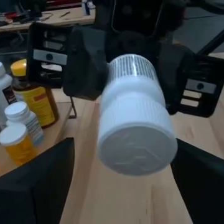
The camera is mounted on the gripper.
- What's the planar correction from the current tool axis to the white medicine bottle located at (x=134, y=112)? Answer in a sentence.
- Move 0.1 centimeters to the right and 2.9 centimeters up to align with the white medicine bottle located at (x=134, y=112).
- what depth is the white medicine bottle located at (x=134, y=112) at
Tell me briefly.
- It's roughly 8.0 centimeters from the lens.
